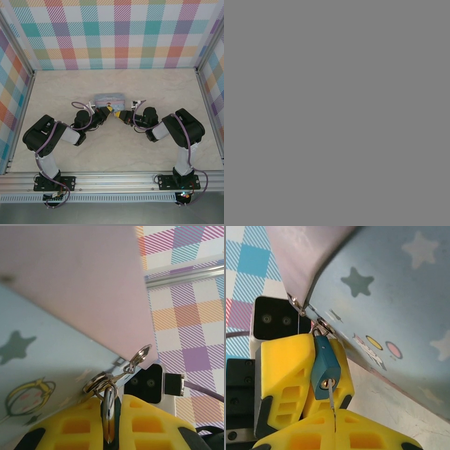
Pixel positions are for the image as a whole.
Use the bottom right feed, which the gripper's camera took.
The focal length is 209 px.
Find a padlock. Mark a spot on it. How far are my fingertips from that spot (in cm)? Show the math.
Where the fingertips would meet: pixel (334, 420), depth ≈ 9.3 cm
Padlock: pixel (325, 367), depth ≈ 10.6 cm
Forward = object depth - fingertip depth = 10.6 - 9.3 = 1.3 cm
Right of the fingertips ≈ -0.5 cm
Down from the fingertips ≈ -2.2 cm
Straight-line distance = √(forward² + right² + down²) = √(1.3² + (-0.5)² + (-2.2)²) = 2.6 cm
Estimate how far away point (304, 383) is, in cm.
11.5
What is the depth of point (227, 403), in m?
0.15
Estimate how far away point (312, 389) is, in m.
0.12
